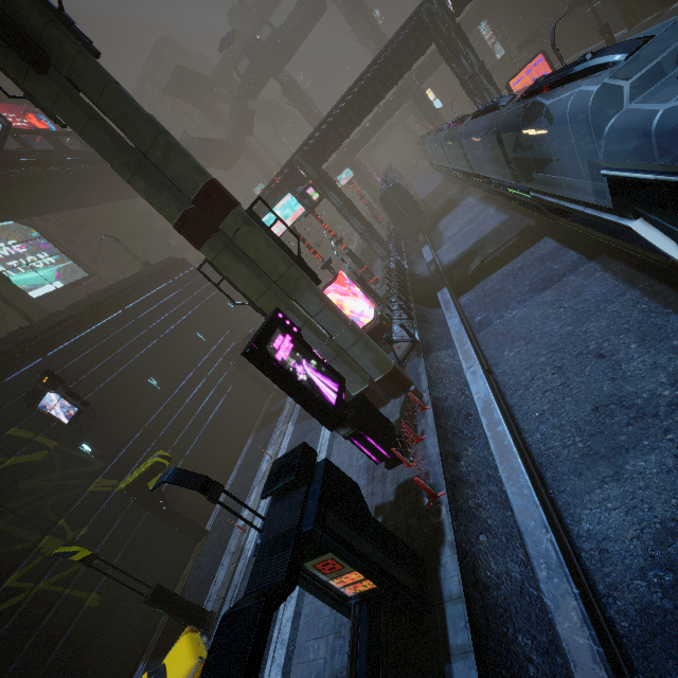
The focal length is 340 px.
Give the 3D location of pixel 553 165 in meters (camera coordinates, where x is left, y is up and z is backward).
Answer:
(-7.97, 6.44, -12.60)

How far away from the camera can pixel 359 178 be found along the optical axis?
2216 inches

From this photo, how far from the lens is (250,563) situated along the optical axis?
12.9m

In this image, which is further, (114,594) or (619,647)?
(114,594)

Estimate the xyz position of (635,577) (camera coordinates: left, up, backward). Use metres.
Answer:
(-5.24, -4.23, -6.00)

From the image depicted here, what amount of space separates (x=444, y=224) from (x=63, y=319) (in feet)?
97.4

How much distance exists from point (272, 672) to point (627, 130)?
16.5 m

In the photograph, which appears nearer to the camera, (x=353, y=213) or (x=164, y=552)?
(x=164, y=552)

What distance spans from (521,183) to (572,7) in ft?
92.1

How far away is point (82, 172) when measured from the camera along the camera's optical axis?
93.7 feet

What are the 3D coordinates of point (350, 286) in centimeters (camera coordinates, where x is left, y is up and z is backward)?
(-70, 328, -2120)

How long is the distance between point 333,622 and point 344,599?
1870 millimetres

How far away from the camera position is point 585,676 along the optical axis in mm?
5094

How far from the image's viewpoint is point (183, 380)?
907 inches

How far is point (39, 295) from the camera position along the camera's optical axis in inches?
1167

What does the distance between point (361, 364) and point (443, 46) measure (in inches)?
1107

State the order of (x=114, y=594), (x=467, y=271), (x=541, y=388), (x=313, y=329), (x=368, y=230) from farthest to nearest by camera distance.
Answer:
(x=368, y=230), (x=467, y=271), (x=114, y=594), (x=313, y=329), (x=541, y=388)

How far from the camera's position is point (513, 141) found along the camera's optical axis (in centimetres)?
1335

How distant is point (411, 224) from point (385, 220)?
21.8 meters

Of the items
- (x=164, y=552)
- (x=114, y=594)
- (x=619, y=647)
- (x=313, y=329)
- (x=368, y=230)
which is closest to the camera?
(x=619, y=647)

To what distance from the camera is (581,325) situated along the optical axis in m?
11.0

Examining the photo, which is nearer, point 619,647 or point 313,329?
point 619,647

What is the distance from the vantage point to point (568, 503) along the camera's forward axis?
7586mm
